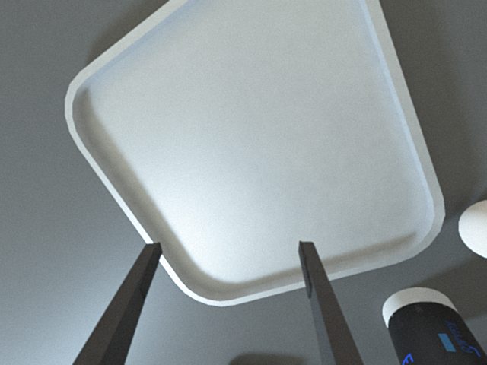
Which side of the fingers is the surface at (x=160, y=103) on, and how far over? 5.9 cm to the left or so.
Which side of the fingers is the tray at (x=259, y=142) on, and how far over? 1.8 cm to the right or so.
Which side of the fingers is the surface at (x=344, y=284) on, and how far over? 9.7 cm to the right or so.
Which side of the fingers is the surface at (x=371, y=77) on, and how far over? 8.8 cm to the right or so.
